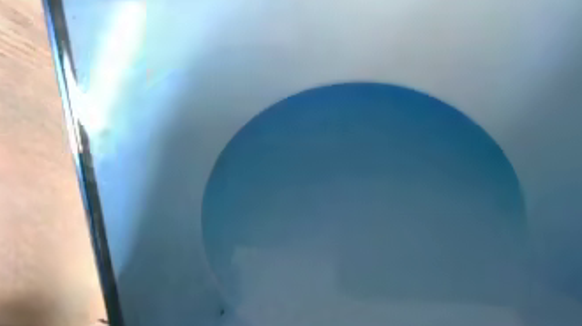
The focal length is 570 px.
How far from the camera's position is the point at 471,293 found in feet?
0.255

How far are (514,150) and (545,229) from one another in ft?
0.041

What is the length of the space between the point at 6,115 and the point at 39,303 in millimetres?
236

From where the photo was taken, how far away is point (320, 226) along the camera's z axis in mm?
77

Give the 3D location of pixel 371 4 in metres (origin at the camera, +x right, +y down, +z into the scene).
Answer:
(0.009, -0.018, 0.064)

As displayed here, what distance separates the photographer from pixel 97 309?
1.493 feet

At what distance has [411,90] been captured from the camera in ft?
0.220

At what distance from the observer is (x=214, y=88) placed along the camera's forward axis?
70mm

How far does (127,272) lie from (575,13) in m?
0.067

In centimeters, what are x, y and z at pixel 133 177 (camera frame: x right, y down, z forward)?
(-2.0, 0.2, 7.7)

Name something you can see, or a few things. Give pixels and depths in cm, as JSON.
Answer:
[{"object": "phone", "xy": [373, 178], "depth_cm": 7.3}]

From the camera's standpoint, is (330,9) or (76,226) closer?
(330,9)

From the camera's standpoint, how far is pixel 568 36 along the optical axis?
0.061 meters

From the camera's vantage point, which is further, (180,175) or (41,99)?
(41,99)

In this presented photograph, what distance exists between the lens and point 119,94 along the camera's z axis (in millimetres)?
72

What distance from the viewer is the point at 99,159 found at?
0.077 metres

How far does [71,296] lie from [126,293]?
0.361 metres

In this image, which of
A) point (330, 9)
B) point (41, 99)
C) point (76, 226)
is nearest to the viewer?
point (330, 9)
